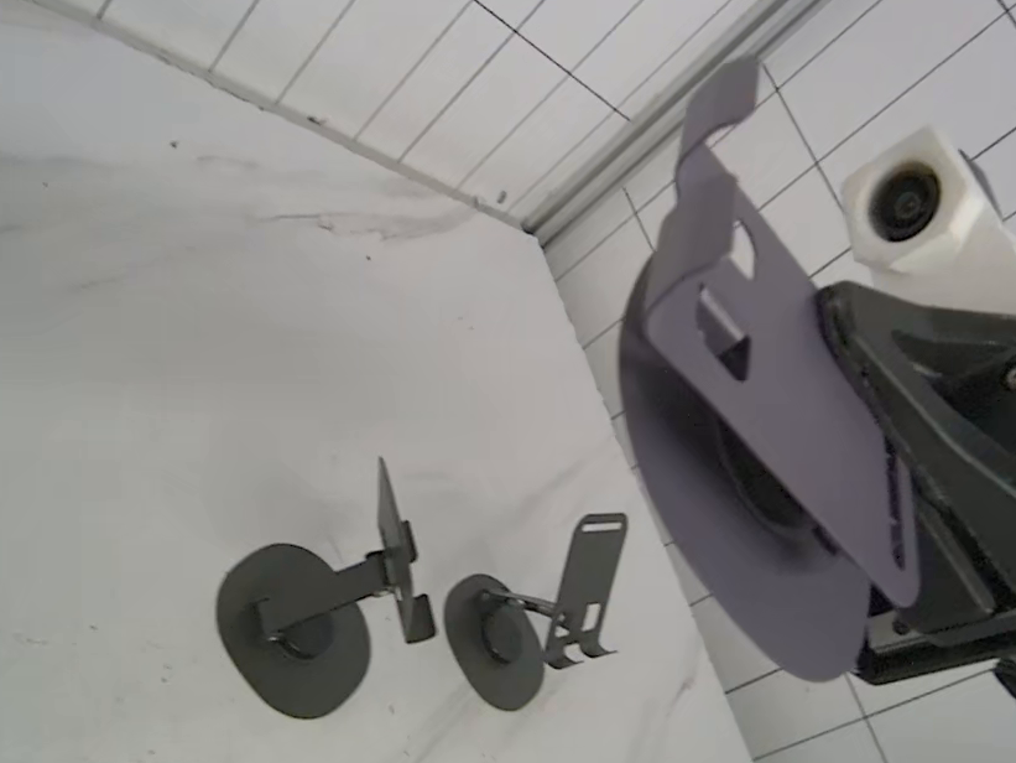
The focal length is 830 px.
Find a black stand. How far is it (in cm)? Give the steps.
Pixel: (490, 631)
Edge pixels: (458, 660), (611, 582)
Span in pixels = √((611 − 458)² + (660 − 582)²) = 172 px
Actual span ≈ 10.2 cm
Distance from the camera = focal length × actual span ÷ span in pixels = 830 × 10.2 ÷ 172 = 49.2 cm
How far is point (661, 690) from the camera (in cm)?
65.8
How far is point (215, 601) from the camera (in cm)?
38.9
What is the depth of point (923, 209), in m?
0.245
